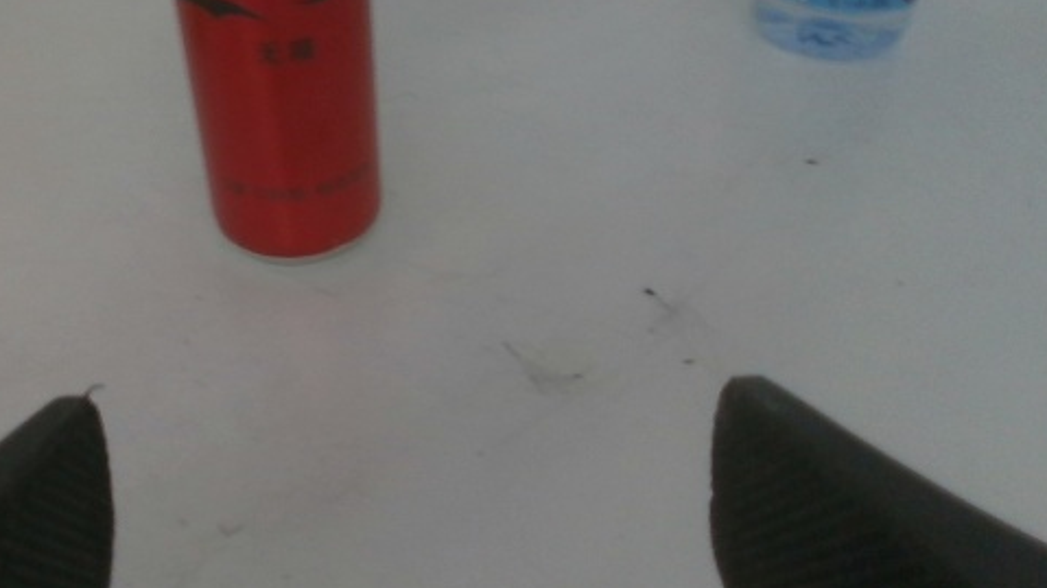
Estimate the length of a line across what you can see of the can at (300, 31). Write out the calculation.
Actual span ≈ 5.4 cm
Edges: (182, 38), (370, 28)
Span in pixels = √((370 - 182)² + (38 - 28)²) = 188 px
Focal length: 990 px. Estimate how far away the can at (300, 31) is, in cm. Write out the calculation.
Distance from the camera = focal length · actual span / span in pixels = 990 · 5.4 / 188 = 28.4 cm
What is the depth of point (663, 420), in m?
0.266
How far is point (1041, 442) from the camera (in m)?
0.257
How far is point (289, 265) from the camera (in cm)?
32.3
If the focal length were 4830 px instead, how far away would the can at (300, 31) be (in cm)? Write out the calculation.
Distance from the camera = focal length · actual span / span in pixels = 4830 · 5.4 / 188 = 138.7 cm
